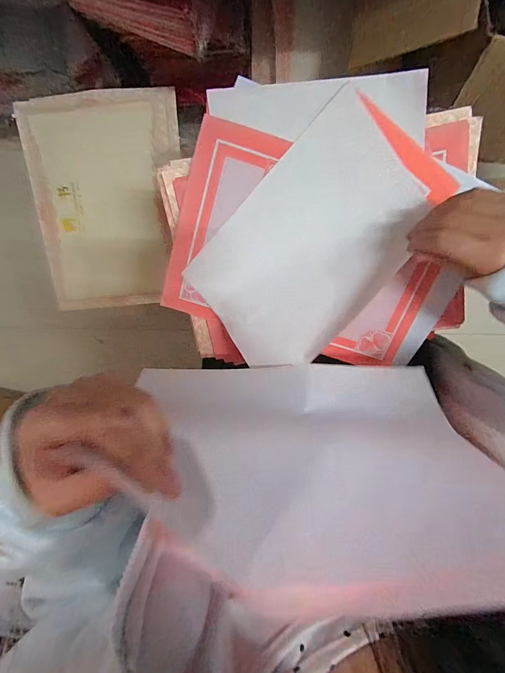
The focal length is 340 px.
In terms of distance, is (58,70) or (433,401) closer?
(433,401)

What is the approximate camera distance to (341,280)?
0.342 metres

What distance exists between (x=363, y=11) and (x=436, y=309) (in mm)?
456

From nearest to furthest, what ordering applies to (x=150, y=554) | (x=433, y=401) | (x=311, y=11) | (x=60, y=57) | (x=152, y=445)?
(x=150, y=554) → (x=152, y=445) → (x=433, y=401) → (x=311, y=11) → (x=60, y=57)

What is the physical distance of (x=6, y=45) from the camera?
0.556m

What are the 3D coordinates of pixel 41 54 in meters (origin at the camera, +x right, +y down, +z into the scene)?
(-0.361, -0.486, 0.572)

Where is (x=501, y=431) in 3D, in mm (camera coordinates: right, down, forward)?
(207, 79, 277)

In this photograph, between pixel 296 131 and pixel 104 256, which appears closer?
pixel 296 131

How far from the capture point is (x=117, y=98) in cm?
53.5

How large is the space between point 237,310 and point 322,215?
0.431 feet

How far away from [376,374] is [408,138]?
0.227 metres

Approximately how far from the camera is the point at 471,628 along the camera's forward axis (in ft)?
0.515

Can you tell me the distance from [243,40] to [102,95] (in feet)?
0.828

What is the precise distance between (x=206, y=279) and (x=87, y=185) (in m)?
0.362

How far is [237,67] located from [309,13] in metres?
0.137

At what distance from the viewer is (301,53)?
1.775 feet

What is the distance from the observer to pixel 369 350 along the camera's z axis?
390mm

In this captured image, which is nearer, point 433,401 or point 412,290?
point 433,401

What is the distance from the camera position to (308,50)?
533mm

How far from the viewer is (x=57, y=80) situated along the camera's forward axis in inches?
23.42

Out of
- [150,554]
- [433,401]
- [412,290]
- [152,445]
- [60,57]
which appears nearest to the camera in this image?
[150,554]

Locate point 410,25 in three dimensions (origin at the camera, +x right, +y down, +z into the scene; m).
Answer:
(0.222, -0.435, 0.452)

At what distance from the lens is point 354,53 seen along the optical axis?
0.510 m
